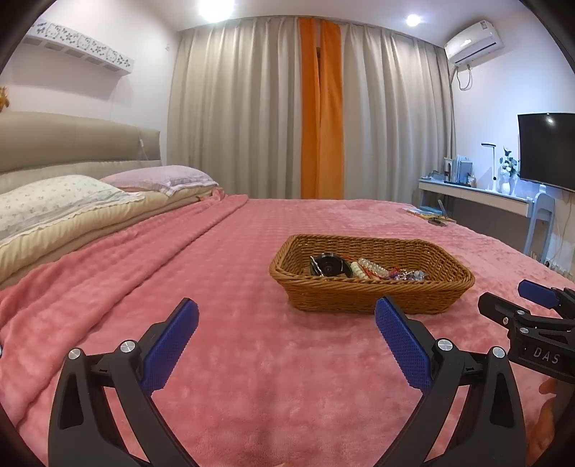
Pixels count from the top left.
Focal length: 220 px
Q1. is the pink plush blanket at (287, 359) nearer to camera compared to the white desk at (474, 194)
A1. yes

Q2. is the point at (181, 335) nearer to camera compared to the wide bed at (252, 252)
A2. yes

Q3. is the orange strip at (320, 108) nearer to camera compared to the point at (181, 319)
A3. no

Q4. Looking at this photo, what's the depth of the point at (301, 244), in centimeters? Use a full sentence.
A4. Measured from the camera, the point at (301, 244) is 42.1 cm away.

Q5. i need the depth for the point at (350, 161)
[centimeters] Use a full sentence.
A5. Relative to the camera, the point at (350, 161) sits at a depth of 204.0 cm.

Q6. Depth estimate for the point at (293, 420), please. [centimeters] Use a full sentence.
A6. The point at (293, 420) sits 13.2 cm from the camera.

